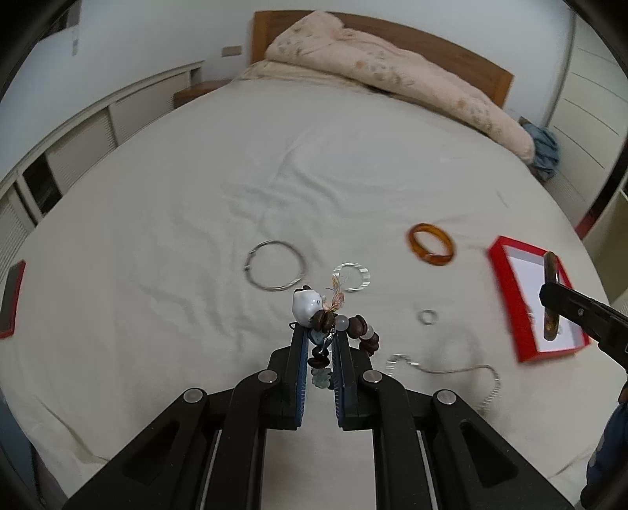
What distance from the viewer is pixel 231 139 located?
469 millimetres

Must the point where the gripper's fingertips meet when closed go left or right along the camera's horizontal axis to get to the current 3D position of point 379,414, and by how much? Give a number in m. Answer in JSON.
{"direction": "right", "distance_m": 0.019}

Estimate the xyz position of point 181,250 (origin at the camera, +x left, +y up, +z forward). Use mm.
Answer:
(174, 21, 269)

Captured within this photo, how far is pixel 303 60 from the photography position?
36.71 inches

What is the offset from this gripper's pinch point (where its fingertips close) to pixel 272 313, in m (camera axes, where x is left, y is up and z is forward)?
(0.047, -0.012, 0.106)

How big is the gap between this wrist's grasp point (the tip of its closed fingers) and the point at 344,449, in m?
0.128

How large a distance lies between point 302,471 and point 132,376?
18.5 centimetres

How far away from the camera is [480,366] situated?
0.219 m

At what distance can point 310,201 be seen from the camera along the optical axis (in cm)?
35.0

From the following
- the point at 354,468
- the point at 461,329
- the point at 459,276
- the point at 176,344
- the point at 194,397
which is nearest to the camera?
the point at 194,397

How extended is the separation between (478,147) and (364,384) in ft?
3.561

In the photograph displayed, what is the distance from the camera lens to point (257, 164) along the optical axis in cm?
40.4

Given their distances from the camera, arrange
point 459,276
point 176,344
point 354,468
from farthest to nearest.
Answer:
point 459,276, point 176,344, point 354,468

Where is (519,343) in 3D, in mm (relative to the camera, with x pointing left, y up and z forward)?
(-270, -103, 231)

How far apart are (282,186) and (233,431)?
1.179 feet

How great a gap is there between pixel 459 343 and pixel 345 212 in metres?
0.234

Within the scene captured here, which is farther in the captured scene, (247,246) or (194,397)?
(247,246)

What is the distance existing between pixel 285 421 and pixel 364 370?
36 mm

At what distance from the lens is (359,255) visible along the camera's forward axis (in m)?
0.297

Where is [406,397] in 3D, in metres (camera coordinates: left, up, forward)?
(-0.028, -0.043, 0.068)

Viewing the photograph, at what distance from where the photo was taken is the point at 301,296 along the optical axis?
0.114 m

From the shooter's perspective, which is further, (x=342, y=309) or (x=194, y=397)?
(x=342, y=309)

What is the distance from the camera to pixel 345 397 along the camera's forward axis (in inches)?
2.85

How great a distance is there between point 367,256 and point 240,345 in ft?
0.596

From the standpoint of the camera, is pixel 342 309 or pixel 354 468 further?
pixel 342 309

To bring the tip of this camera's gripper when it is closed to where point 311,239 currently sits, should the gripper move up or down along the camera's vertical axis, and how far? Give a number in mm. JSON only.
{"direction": "up", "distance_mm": 69}

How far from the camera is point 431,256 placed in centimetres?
30.3
